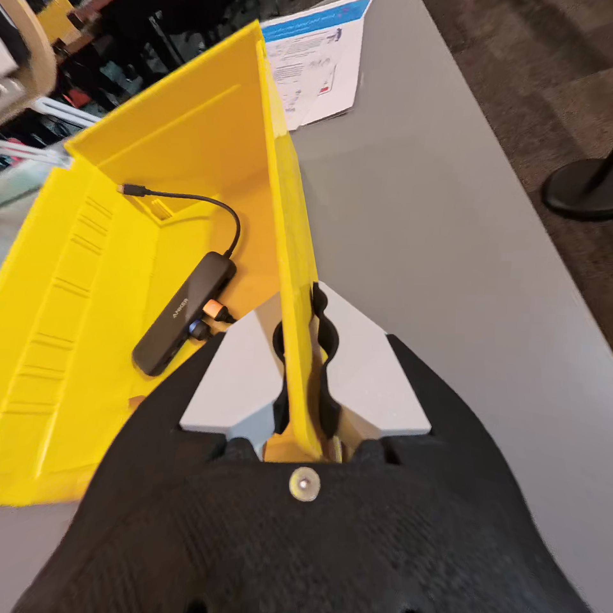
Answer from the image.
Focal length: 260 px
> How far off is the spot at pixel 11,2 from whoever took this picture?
0.249 m
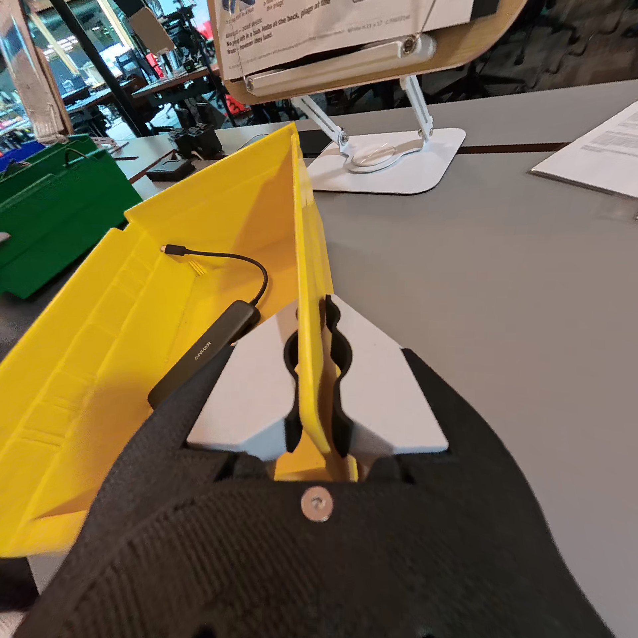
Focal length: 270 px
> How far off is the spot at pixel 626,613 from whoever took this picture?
0.115 m
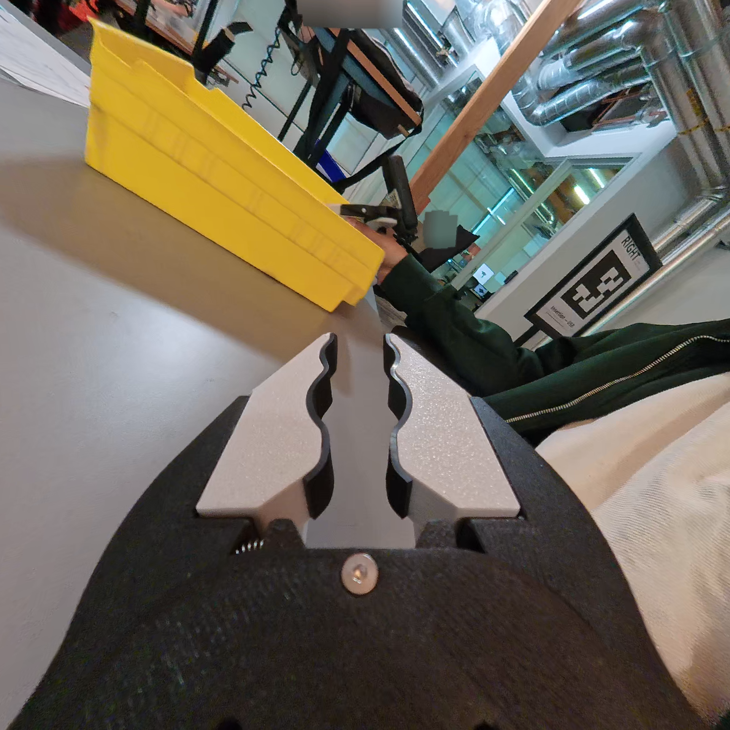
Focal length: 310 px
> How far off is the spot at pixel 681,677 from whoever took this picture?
0.181 m
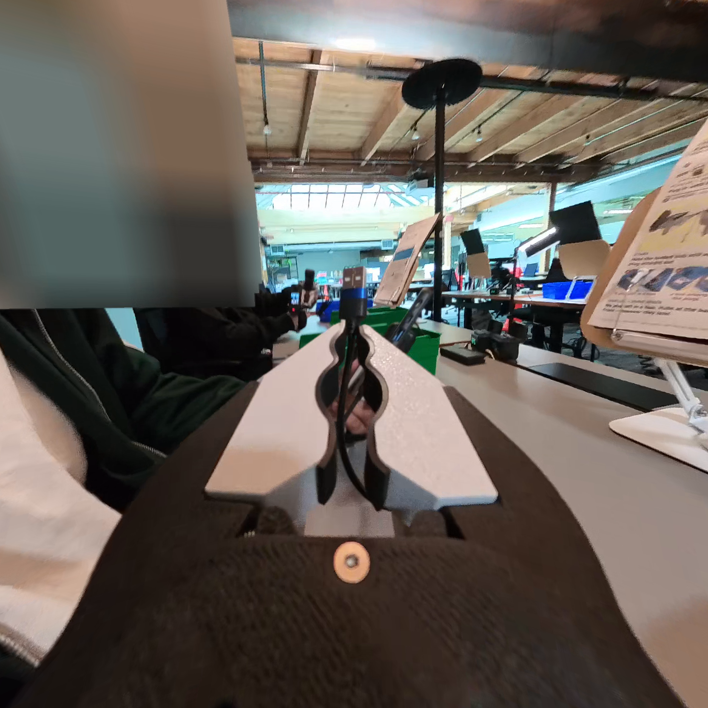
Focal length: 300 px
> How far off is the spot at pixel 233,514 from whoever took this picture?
0.060 m
